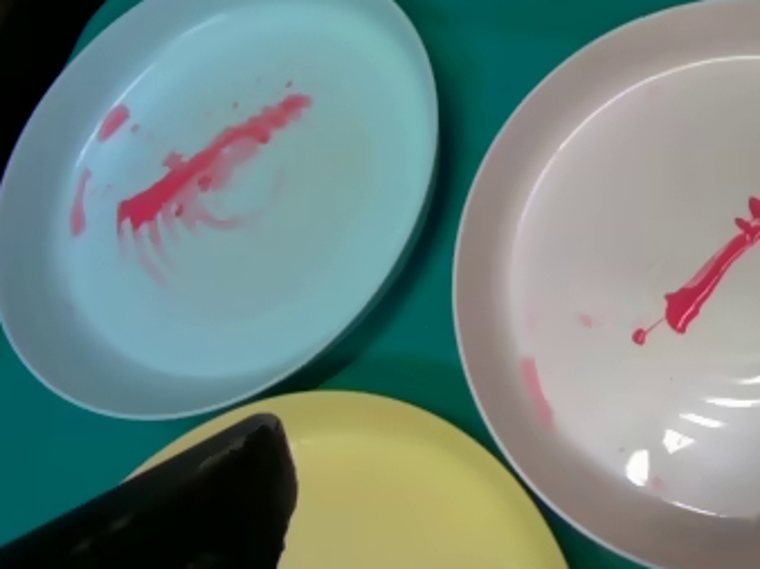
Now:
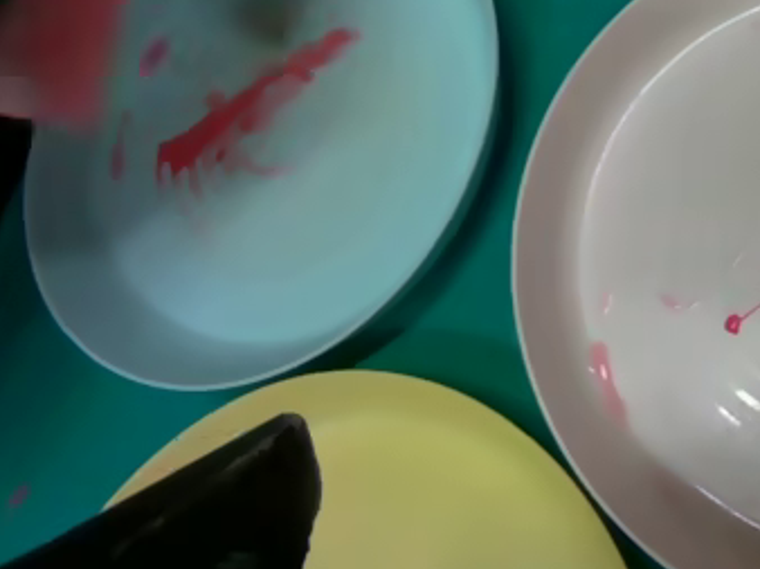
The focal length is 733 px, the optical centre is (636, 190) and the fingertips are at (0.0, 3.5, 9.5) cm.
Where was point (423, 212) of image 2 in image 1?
[370, 253]
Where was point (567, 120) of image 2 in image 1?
[499, 169]
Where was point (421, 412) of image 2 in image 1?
[377, 426]
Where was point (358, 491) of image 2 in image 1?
[322, 501]
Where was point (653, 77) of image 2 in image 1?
[570, 134]
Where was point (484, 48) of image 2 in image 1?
[425, 110]
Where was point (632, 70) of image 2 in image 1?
[554, 128]
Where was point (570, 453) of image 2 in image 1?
[507, 450]
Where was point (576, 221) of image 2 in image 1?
[507, 254]
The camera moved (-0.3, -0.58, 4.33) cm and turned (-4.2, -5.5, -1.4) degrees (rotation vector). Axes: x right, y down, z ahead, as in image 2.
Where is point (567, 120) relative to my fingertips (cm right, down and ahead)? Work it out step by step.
Match in image 1: (499, 169)
Lens distortion: small
With the camera's turn undone = (499, 169) rotated by (4.2, 5.5, 1.4) degrees = (571, 113)
Disparity in y = 113 - 120 = -7 px, too small to triangulate
Depth ~ 21.2 cm
Right of the camera = (x - centre x) * depth / focal length = (567 - 636) * 21.2 / 733 = -2.0 cm
Down from the camera = (y - centre y) * depth / focal length = (120 - 190) * 21.2 / 733 = -2.0 cm
From the fingertips = (right, down, depth) - fingertips = (-2.0, -2.0, 21.2) - (0.0, 3.5, 9.5) = (-2.0, -5.5, 11.7) cm
If I closed now, would that point be between the fingertips? no
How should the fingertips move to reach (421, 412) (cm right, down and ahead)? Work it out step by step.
Match in image 1: (377, 426)
Lens distortion: small
With the camera's turn undone = (377, 426) rotated by (4.2, 5.5, 1.4) degrees = (453, 357)
Disparity in y = 357 - 412 = -55 px
Pixels from centre = 357 - 190 = 167 px
Depth = (focal length * move down - pixels from centre * move ahead) / disparity = (733 * (-0.58) - 167 * 4.33) / (-55) = (-425.14 - 723.11) / (-55) = -1148.25 / (-55) = 20.9 cm
Right of the camera = (x - centre x) * depth / focal length = (421 - 636) * 20.9 / 733 = -6.1 cm
Down from the camera = (y - centre y) * depth / focal length = (412 - 190) * 20.9 / 733 = 6.3 cm
From the fingertips = (right, down, depth) - fingertips = (-6.1, 6.3, 20.9) - (0.0, 3.5, 9.5) = (-6.1, 2.8, 11.4) cm
If I closed now, would that point be between the fingertips? no
